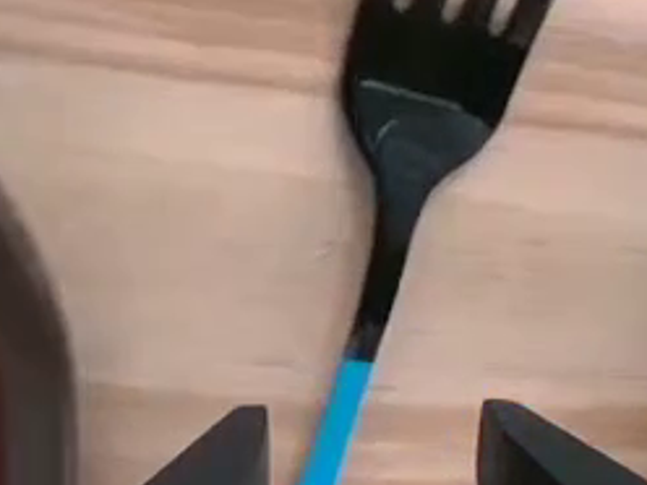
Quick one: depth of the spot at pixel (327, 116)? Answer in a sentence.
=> From where the picture was taken, the spot at pixel (327, 116) is about 12.8 centimeters away.
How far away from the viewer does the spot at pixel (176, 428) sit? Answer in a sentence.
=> Relative to the camera, the spot at pixel (176, 428) sits at a depth of 13.9 centimeters.
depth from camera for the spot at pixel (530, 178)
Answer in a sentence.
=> The spot at pixel (530, 178) lies at roughly 13.4 centimeters from the camera.
